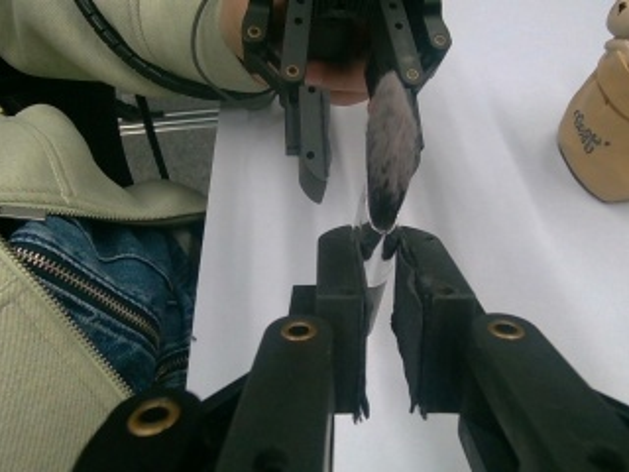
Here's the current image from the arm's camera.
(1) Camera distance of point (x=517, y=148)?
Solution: approximately 29.2 centimeters
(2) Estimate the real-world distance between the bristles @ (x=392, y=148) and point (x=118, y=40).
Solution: approximately 29.2 centimeters
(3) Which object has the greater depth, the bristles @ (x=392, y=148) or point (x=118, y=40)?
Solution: point (x=118, y=40)
